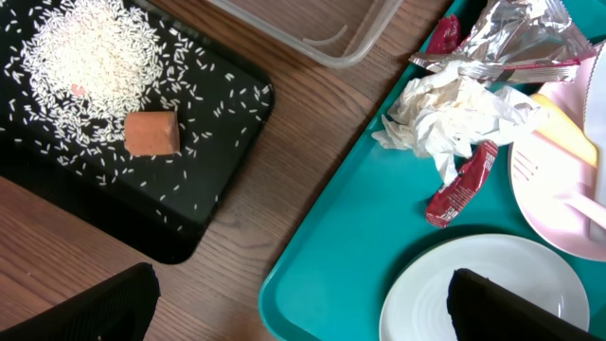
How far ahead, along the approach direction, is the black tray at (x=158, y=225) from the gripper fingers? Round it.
Estimated 17 cm.
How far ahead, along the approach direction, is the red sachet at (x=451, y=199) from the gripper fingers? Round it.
Estimated 16 cm.
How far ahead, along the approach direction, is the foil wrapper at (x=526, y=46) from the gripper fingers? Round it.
Estimated 17 cm.
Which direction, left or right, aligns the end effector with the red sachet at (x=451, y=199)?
Right.
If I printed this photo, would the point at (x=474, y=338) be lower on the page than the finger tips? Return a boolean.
True.
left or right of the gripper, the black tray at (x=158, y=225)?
Going by the photo, left.
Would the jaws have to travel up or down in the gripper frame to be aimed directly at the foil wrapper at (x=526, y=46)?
Go up.
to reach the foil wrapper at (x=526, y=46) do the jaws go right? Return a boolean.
True
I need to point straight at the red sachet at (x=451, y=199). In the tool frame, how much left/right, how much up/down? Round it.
In the gripper frame, pointing the fingers straight at the red sachet at (x=451, y=199) calls for a shift of 13 cm right and 7 cm down.
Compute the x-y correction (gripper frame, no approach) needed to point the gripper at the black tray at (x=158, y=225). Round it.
Move the gripper 14 cm left and 11 cm down.
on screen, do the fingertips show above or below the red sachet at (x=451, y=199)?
In the camera image, the fingertips are below the red sachet at (x=451, y=199).
